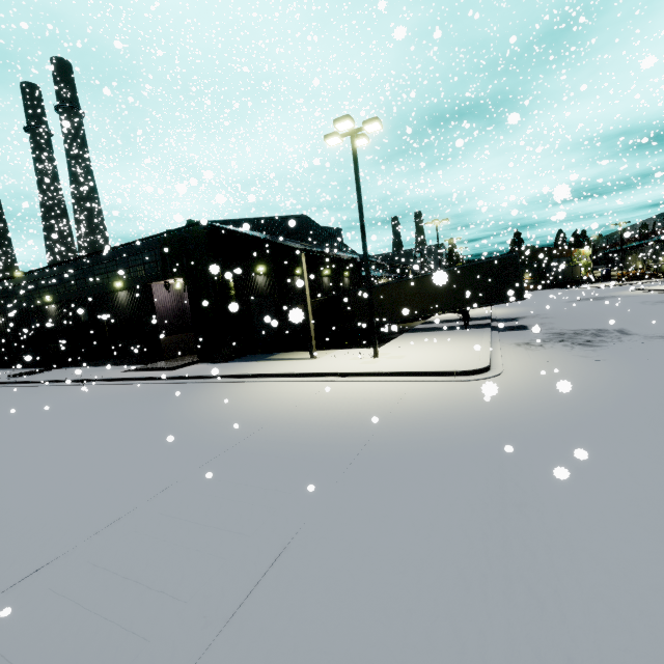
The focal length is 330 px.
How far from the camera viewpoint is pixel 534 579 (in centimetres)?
338

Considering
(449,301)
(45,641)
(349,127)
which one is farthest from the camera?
(449,301)

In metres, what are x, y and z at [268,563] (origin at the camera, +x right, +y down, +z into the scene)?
(-0.77, 2.79, 3.99)

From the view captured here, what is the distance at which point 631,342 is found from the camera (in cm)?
1323

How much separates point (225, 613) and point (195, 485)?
3.05 metres

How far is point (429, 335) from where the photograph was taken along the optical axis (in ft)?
66.1

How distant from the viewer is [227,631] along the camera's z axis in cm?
322

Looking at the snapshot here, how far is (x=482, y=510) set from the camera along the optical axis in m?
4.49

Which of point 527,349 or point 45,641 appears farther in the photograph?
point 527,349

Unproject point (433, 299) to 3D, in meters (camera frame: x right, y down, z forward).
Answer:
(6.56, -2.12, 21.52)

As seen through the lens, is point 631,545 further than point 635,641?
Yes

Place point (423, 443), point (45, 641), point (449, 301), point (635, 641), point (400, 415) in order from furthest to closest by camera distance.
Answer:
1. point (449, 301)
2. point (400, 415)
3. point (423, 443)
4. point (45, 641)
5. point (635, 641)

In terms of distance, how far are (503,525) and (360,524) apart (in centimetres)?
181

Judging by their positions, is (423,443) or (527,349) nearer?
(423,443)

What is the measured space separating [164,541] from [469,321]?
81.3ft

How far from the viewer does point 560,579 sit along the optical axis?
3346mm

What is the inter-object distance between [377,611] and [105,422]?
10824 millimetres

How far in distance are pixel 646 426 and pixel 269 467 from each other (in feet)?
23.7

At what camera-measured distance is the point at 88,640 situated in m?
3.30

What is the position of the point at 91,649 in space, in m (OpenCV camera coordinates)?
(-2.30, 3.05, 3.19)

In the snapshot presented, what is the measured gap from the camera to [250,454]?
708 cm

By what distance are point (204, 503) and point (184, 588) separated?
1.72 m

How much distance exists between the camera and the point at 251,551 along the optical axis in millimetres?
4238
